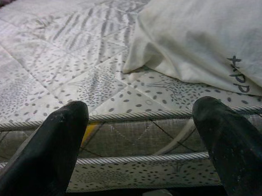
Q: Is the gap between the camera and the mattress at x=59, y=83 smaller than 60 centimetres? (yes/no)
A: yes
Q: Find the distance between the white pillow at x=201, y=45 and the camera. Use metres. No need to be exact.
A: 0.24
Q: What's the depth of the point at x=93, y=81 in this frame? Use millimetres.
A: 320
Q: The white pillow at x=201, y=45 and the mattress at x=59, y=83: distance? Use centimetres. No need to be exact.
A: 26
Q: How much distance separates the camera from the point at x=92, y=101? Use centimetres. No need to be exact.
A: 28
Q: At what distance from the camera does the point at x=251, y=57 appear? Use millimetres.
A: 210
